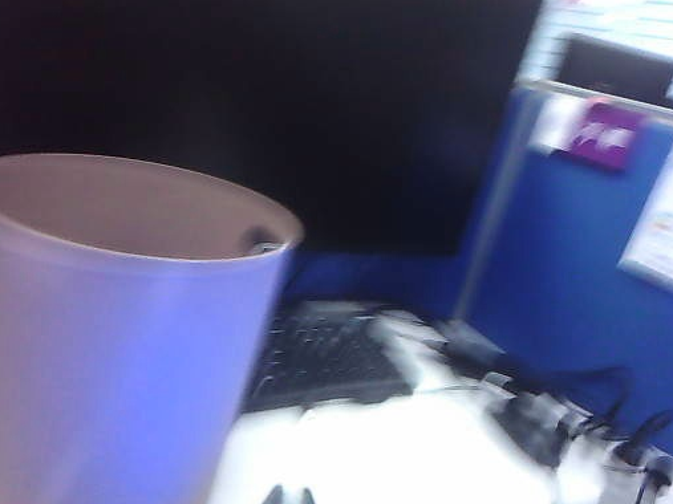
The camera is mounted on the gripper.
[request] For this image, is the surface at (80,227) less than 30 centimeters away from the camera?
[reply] nope
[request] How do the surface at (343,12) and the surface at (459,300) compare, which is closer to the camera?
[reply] the surface at (343,12)
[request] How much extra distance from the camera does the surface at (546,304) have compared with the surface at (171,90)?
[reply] 42.9 centimeters
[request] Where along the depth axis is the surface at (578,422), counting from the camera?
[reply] 80.7 centimeters
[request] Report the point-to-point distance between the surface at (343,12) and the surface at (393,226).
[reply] 27.3 centimeters
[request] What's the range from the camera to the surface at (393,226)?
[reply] 78.0 centimeters
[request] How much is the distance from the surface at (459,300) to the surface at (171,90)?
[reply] 71.1 centimeters
